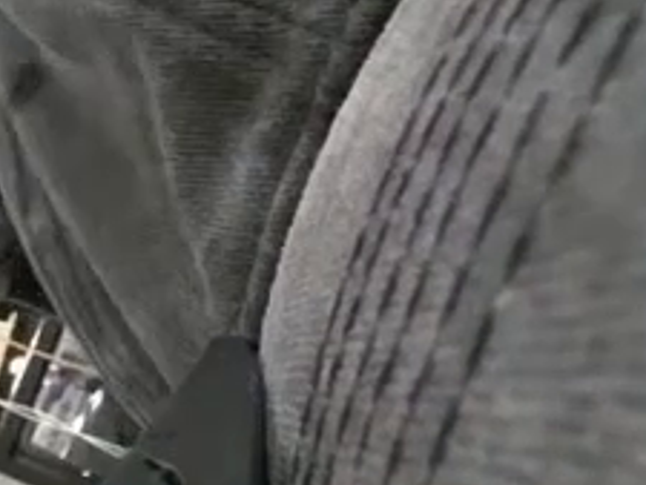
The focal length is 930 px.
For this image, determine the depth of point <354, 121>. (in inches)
3.7
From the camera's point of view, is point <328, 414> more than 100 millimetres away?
no
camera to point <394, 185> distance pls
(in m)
0.079
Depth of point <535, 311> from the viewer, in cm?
6.3
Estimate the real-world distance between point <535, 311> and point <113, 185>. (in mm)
88
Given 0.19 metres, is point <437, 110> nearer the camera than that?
yes
